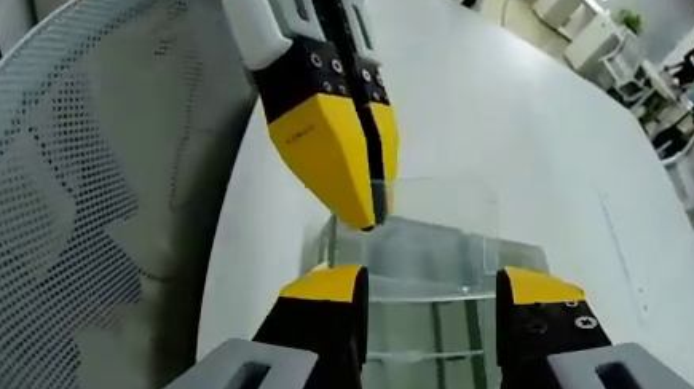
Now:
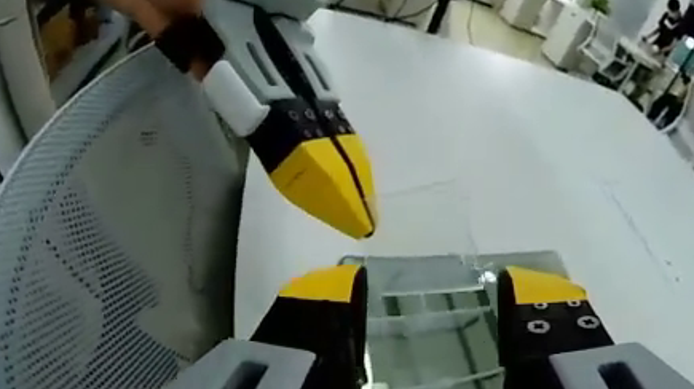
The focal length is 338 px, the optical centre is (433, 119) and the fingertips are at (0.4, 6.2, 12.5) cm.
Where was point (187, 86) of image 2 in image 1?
[213, 4]
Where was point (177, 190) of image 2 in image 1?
[179, 106]
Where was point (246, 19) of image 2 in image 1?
out of view
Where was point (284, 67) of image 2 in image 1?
[324, 8]
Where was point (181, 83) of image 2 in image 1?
out of view
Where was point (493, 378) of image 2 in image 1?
[458, 360]
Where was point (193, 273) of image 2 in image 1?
[176, 191]
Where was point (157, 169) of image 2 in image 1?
[163, 80]
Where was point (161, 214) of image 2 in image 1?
[157, 127]
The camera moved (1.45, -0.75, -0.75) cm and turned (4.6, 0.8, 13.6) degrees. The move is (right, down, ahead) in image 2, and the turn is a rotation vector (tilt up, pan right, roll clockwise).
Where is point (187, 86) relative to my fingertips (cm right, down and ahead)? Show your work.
Match in image 1: (213, 4)
Lens distortion: too large to triangulate
Depth by eye: about 22.3 cm
Right of the camera: about -20.1 cm
Down from the camera: about -2.6 cm
Offset = (right, down, depth) - fingertips = (-20.1, -2.6, 22.3) - (0.4, 6.2, 12.5) = (-20.5, -8.8, 9.8) cm
Would the fingertips close on that exact spot? no
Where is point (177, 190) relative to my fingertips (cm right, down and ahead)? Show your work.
Match in image 1: (179, 106)
Lens distortion: too large to triangulate
Depth by eye: about 20.6 cm
Right of the camera: about -20.1 cm
Down from the camera: about 5.6 cm
Offset = (right, down, depth) - fingertips = (-20.1, 5.6, 20.6) - (0.4, 6.2, 12.5) = (-20.5, -0.6, 8.1) cm
Would the fingertips close on that exact spot? no
